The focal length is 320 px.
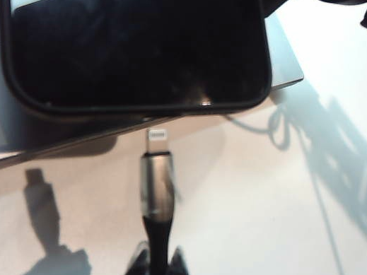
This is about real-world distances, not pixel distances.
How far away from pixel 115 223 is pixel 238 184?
8.9cm

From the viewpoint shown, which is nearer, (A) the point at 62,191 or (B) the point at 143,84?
(B) the point at 143,84

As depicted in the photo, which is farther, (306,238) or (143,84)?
(306,238)

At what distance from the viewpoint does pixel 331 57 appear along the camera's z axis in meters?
0.36

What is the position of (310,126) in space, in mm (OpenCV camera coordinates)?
(113, -9, 283)

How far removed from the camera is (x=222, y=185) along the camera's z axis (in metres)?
0.20

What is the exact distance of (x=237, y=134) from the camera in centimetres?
22.5

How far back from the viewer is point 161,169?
0.09 m

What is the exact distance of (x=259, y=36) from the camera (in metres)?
0.11

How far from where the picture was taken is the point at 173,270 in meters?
0.08

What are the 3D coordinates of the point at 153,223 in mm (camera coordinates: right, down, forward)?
(-8, 24, 90)

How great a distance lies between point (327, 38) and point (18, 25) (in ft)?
1.20

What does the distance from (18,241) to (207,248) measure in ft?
0.31

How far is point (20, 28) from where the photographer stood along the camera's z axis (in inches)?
3.16

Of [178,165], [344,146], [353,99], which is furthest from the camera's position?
[353,99]

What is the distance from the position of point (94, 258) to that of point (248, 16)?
11.8 centimetres

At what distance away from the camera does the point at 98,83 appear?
8.6cm
